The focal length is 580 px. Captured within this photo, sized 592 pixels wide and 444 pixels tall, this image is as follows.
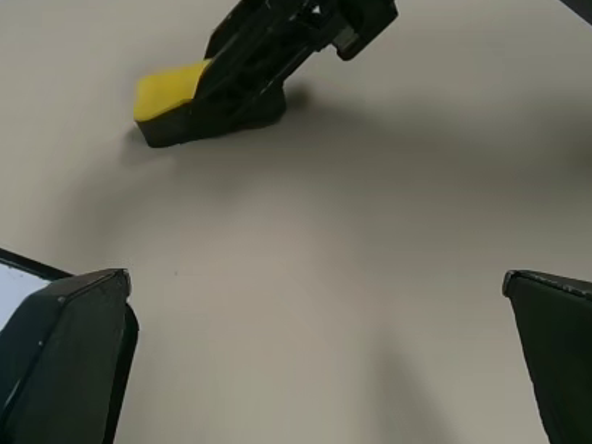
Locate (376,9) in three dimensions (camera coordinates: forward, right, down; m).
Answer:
(0.222, 0.030, -0.080)

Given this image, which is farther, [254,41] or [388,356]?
[254,41]

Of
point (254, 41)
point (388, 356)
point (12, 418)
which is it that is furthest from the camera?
point (254, 41)

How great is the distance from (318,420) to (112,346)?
2.91 inches

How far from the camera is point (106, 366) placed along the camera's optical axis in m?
0.087

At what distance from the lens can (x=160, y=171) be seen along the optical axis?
0.825 feet

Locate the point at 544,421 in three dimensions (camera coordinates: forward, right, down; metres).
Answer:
(0.092, 0.040, 0.032)

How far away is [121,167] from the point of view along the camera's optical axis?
0.257m

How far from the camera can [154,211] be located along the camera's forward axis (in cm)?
23.0

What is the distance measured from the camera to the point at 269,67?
23.2cm

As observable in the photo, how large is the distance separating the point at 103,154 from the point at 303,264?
0.409 feet

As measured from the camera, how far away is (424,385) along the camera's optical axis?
151 millimetres

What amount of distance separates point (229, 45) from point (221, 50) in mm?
15

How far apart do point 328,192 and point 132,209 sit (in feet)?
0.260

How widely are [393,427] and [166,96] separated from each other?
0.555 feet

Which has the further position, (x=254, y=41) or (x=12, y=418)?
(x=254, y=41)

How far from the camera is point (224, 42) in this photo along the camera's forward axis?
241mm

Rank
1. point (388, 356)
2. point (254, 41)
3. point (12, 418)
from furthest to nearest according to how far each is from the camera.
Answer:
point (254, 41) → point (388, 356) → point (12, 418)

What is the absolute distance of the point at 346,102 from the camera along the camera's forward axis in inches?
10.91

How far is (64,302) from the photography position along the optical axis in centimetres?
7.3

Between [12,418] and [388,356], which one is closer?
[12,418]

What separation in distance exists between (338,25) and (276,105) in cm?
4.8

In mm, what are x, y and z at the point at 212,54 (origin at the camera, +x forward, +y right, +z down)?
(254, -37, -73)
